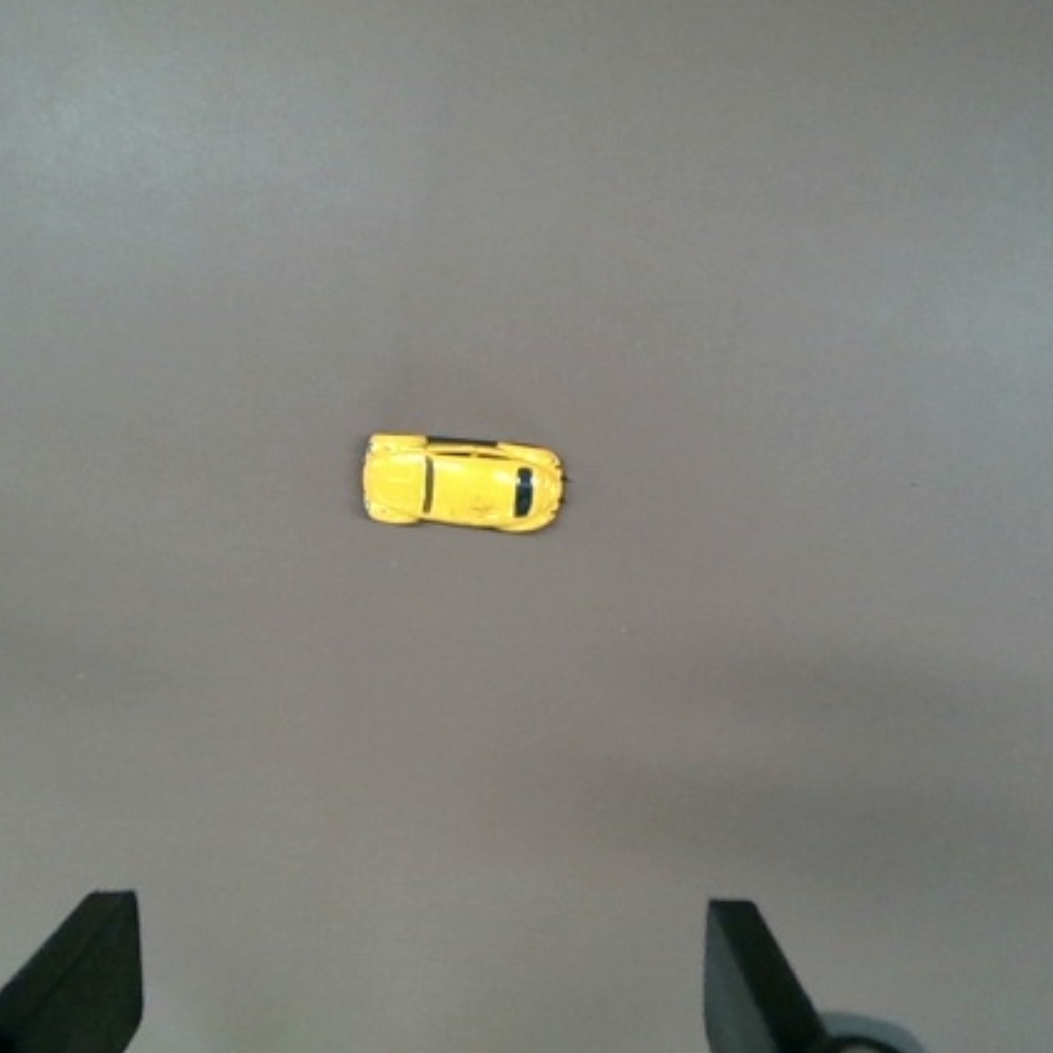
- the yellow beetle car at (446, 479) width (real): 46mm
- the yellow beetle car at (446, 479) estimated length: 106mm
